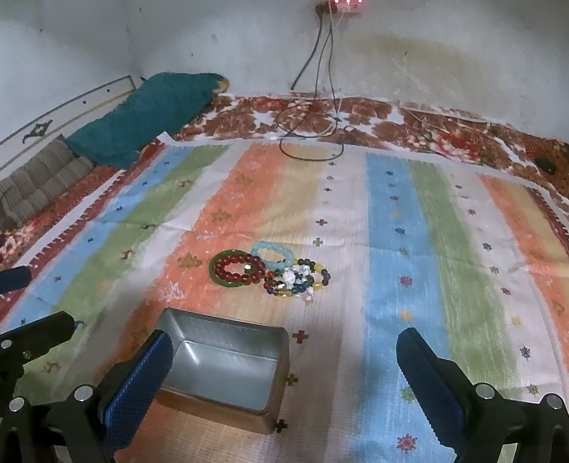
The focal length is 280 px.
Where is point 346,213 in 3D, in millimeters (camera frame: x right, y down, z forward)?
(115, -35, 517)

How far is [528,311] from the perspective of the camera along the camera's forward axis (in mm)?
310

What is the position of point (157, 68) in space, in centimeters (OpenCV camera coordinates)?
(-59.3, -78.1, 108.1)

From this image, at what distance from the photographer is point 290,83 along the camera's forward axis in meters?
1.021

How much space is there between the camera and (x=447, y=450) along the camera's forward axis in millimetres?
189

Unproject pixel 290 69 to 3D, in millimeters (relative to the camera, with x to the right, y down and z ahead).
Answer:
(20, -639, 987)

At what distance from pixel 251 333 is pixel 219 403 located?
87 millimetres

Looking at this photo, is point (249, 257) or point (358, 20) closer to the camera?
point (249, 257)

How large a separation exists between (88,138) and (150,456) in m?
0.974

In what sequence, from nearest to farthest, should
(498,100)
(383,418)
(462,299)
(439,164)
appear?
1. (383,418)
2. (462,299)
3. (439,164)
4. (498,100)

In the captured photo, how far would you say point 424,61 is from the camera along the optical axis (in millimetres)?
811

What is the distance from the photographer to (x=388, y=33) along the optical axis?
0.790 meters

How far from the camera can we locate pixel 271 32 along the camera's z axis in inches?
35.40

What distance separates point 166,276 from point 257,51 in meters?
0.969

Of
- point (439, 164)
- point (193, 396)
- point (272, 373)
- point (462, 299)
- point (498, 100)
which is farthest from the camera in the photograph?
point (498, 100)

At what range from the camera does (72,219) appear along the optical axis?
0.559 m

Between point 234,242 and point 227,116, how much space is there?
2.228 ft

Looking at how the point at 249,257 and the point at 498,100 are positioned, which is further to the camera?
the point at 498,100

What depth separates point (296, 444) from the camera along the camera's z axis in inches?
8.55

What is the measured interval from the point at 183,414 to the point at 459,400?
0.931 ft

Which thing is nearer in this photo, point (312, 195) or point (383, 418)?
point (383, 418)

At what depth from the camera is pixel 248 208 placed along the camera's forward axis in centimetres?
54.3

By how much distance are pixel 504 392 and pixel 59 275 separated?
0.734 meters
